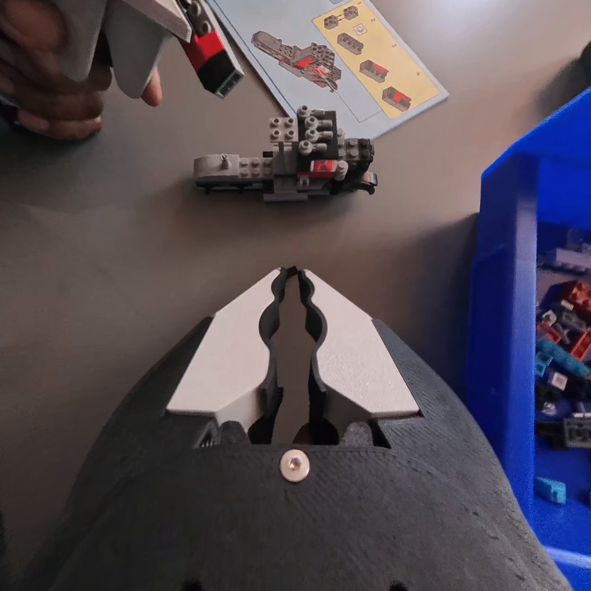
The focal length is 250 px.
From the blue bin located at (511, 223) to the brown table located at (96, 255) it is 26.3 cm.
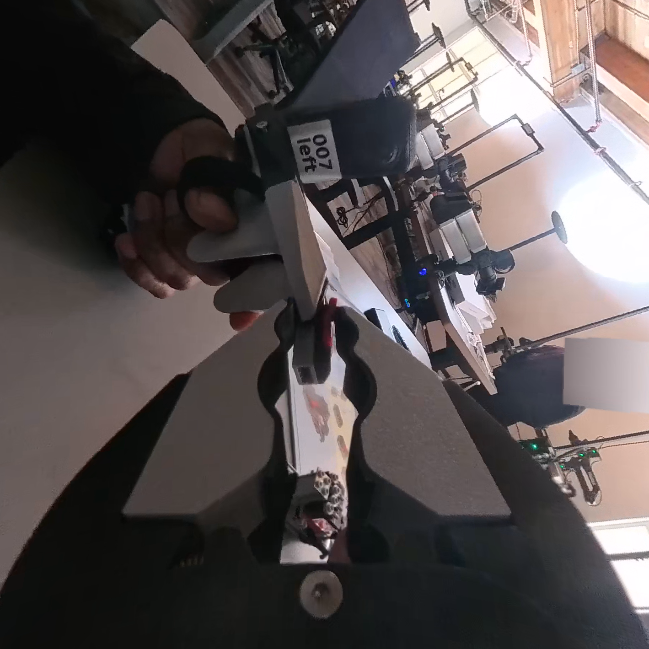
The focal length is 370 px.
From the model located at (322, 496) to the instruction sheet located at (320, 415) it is 12.6 cm.
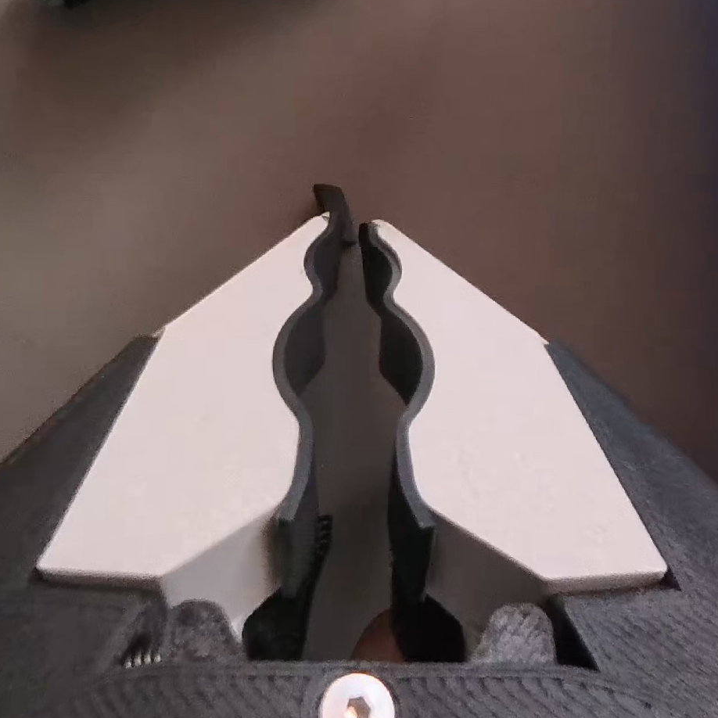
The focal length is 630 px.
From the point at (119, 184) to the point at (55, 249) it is 2.6 cm.
